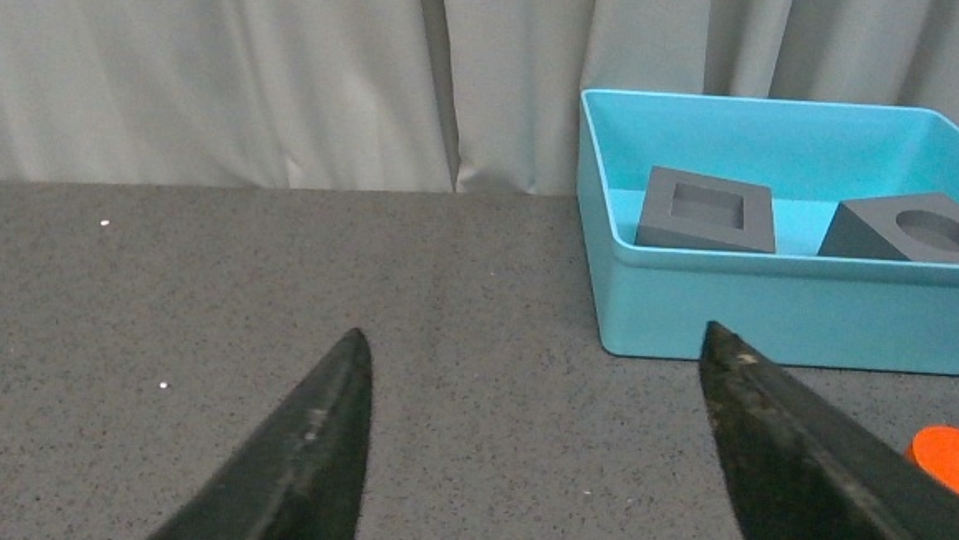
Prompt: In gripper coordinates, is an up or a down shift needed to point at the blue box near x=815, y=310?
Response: down

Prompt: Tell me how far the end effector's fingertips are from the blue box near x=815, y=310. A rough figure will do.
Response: 39 cm

